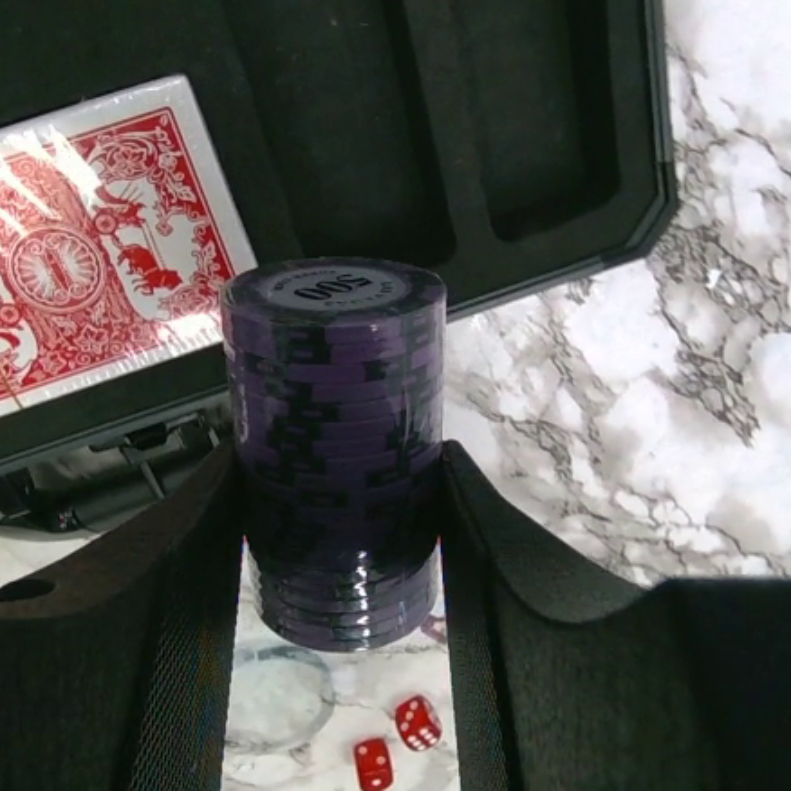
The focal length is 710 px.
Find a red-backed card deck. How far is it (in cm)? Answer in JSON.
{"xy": [47, 257], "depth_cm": 16.9}
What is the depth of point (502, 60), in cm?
19.9
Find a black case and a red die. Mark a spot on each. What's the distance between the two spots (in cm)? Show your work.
Black case: at (436, 96), depth ≈ 17.7 cm
Red die: at (419, 728), depth ≈ 34.9 cm
Difference across the image ≈ 24.7 cm
Depth difference = 34.9 − 17.7 = 17.2 cm
Distance = √(difference across the image² + depth difference²) = √(24.7² + 17.2²) = 30.1 cm
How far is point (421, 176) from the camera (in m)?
0.199
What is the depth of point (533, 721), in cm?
6.0
